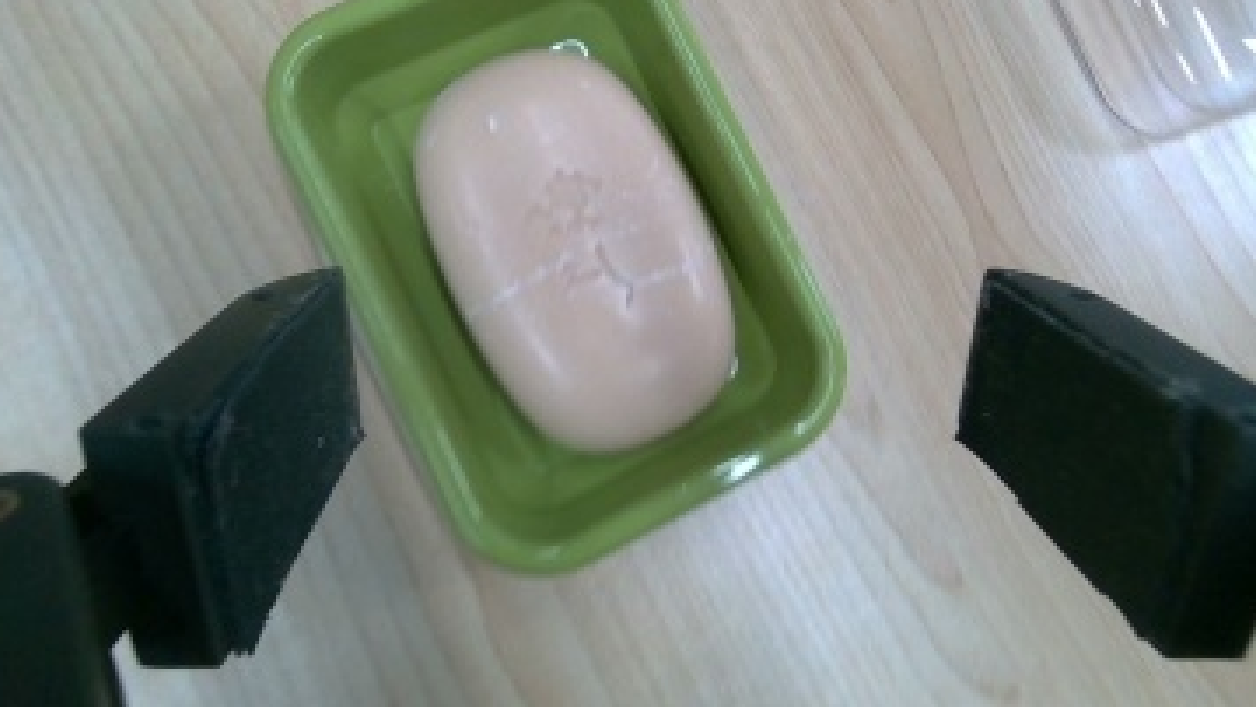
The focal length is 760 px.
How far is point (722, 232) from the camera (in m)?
0.183
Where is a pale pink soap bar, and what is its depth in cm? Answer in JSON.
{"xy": [572, 236], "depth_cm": 15.7}
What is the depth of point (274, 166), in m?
0.191
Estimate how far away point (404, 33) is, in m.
0.170
